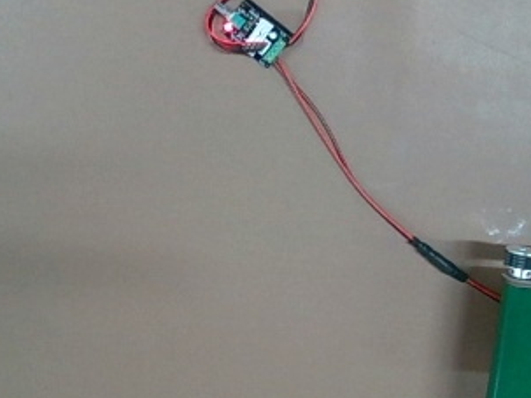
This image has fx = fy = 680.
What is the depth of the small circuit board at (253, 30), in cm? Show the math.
Real size ≈ 4.9 cm
Edges: (233, 14), (280, 52)
Size in the image = sqrt((280 - 233)^2 + (52 - 14)^2) = 60 px
Depth = focal length * real size / size in the image = 680 * 4.9 / 60 = 55.5 cm
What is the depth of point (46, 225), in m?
0.57
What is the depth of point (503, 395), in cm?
53.7
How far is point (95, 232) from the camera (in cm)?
57.7
